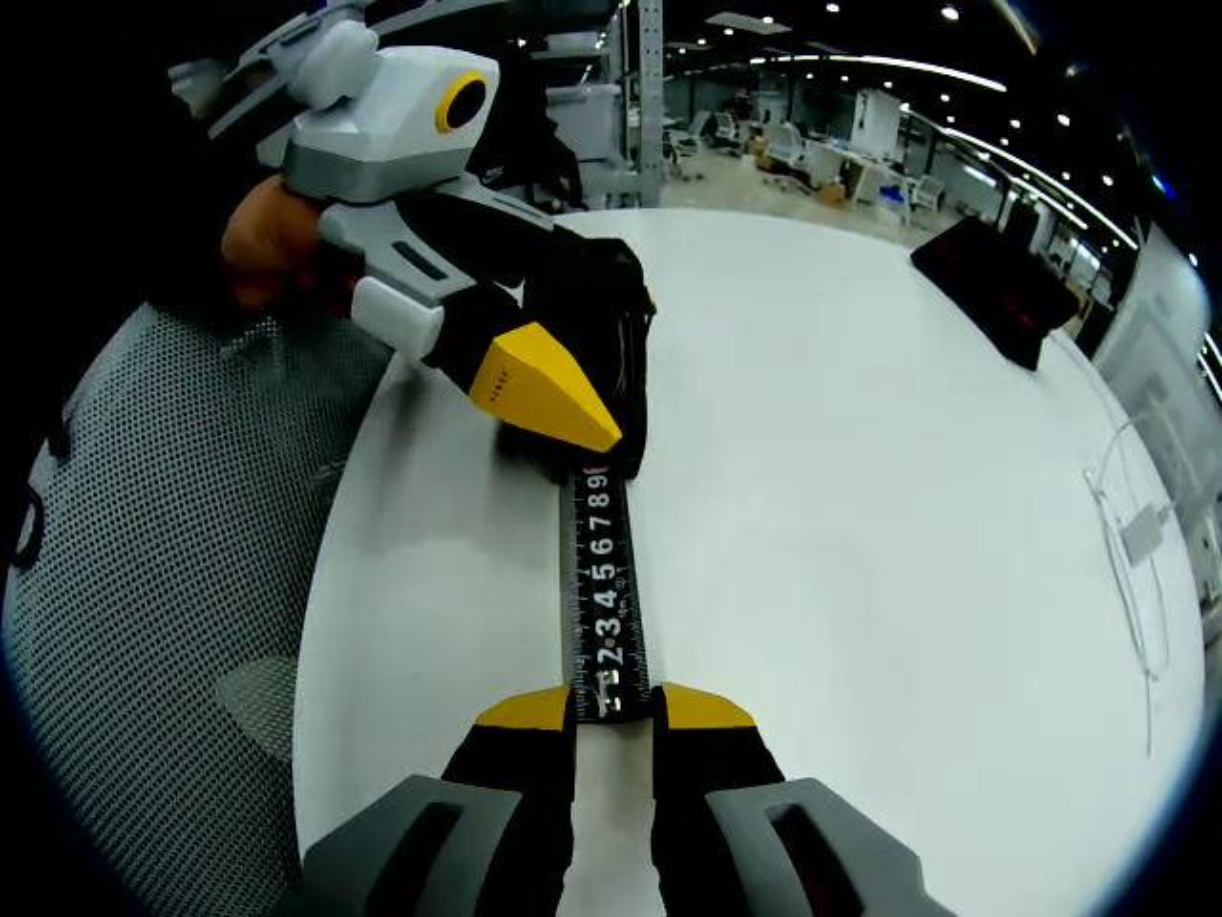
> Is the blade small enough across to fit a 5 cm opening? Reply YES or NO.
YES.
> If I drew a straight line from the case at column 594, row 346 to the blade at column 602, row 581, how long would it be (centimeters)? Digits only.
8
